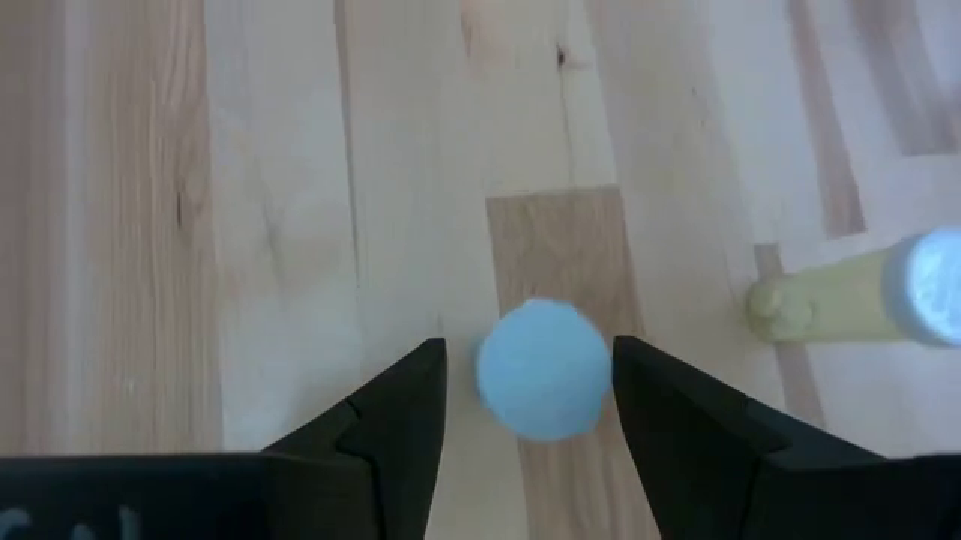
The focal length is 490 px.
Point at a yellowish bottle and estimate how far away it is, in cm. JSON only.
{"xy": [862, 293], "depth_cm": 11.7}
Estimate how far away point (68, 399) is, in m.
0.144
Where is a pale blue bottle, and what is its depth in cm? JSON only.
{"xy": [544, 369], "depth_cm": 9.4}
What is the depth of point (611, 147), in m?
0.169
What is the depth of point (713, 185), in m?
0.170
